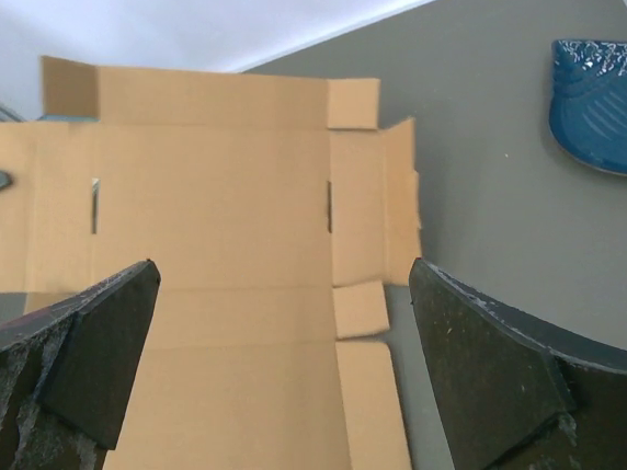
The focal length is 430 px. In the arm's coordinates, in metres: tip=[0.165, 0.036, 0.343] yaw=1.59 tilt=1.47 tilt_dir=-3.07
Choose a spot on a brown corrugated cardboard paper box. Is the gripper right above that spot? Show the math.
Brown corrugated cardboard paper box: at (265, 195)
Spot straight below the gripper: (444, 409)
Gap right in the picture ≈ -0.123 m
Gap up in the picture ≈ 0.196 m
Picture right, in the arm's axes = (cos(yaw), sin(yaw)) = (cos(1.59), sin(1.59)) = (-0.019, 1.000)
Picture up, in the arm's axes = (-sin(yaw), cos(yaw)) = (-1.000, -0.019)
Move = gap right × picture right + gap up × picture up = -0.123 × (-0.019, 1.000) + 0.196 × (-1.000, -0.019) = (-0.194, -0.127) m
Target = tip + move = (0.165, 0.036) + (-0.194, -0.127) = (-0.029, -0.091) m
Length of the move = √((-0.194)² + (-0.127)²) = 0.232 m
Lined up (within 0.02 m)? 0.232 ≥ 0.02, so no
